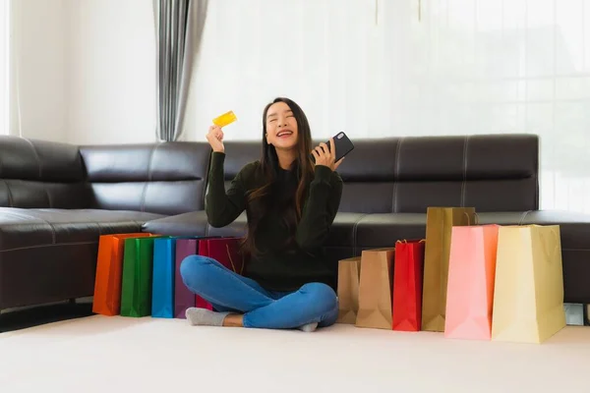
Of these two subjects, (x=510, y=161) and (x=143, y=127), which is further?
(x=143, y=127)

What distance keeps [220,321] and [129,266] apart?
52 cm

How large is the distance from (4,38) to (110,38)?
0.65 m

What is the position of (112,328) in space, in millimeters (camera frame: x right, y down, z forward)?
(-666, 483, 2520)

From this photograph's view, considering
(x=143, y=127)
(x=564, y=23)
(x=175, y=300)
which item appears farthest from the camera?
(x=143, y=127)

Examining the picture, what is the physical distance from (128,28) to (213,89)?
0.76 metres

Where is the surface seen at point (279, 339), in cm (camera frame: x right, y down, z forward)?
(-5, 47, 227)

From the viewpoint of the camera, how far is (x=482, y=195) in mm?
3160

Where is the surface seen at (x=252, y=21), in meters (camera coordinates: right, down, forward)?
(-0.26, -1.05, 4.12)

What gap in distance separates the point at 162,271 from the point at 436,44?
1947mm

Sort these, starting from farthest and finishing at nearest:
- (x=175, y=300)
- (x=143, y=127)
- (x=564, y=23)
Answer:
(x=143, y=127) > (x=564, y=23) > (x=175, y=300)

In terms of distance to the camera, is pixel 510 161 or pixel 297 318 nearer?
pixel 297 318

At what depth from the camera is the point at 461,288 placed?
2312 mm

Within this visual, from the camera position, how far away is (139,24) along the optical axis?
14.5ft

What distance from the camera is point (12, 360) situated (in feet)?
6.55

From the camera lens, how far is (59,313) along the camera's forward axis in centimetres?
301

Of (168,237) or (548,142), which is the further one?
(548,142)

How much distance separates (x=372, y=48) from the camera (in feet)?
12.6

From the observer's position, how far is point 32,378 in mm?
1759

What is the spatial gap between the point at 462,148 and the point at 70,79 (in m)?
2.71

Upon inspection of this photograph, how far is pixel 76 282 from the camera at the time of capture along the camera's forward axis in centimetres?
276

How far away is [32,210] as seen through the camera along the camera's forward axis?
287 centimetres

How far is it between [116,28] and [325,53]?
146cm
